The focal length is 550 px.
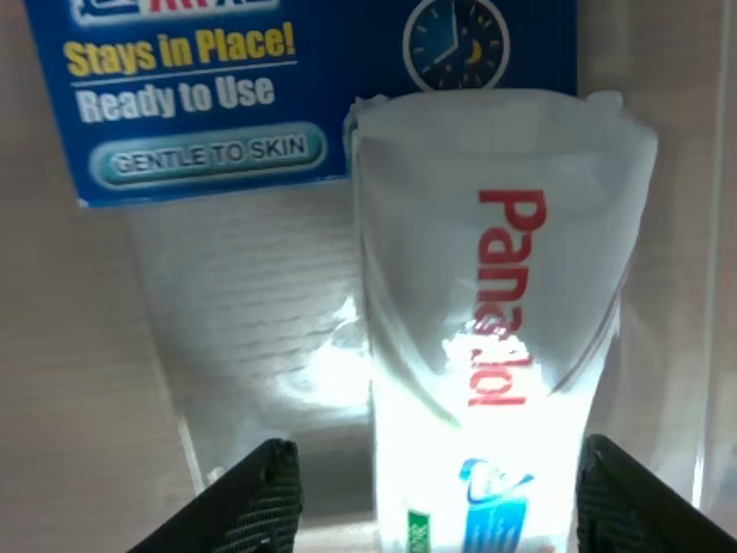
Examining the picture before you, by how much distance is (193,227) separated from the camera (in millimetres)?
149

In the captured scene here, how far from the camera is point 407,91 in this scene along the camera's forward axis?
107mm

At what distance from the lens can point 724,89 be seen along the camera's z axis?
132 mm

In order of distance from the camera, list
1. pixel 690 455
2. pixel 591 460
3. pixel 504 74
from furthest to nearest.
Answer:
1. pixel 690 455
2. pixel 504 74
3. pixel 591 460

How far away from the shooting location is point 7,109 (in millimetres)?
142

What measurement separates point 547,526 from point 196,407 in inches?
3.98

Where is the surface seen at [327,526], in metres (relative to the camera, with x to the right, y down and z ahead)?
(-0.012, 0.079, 0.177)

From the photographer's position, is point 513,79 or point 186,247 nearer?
point 513,79

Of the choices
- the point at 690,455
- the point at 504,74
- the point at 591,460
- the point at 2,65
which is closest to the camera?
the point at 591,460

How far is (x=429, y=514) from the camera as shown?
0.122m

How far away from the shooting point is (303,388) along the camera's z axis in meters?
0.162

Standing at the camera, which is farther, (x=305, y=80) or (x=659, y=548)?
(x=305, y=80)

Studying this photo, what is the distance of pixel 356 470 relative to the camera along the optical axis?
170 millimetres

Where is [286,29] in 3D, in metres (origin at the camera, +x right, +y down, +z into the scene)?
(-0.015, -0.046, 0.105)

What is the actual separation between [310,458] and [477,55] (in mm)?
123

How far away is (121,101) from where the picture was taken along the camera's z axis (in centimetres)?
10.9

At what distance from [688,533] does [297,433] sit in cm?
12.3

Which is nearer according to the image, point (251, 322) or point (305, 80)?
point (305, 80)

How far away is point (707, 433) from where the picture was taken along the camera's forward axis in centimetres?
16.3

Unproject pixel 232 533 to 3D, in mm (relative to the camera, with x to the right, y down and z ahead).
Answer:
(-16, 31, 69)

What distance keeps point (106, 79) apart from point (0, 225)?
0.067 metres

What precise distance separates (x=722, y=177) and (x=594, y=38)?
52mm

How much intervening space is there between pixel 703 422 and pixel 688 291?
4.5 cm
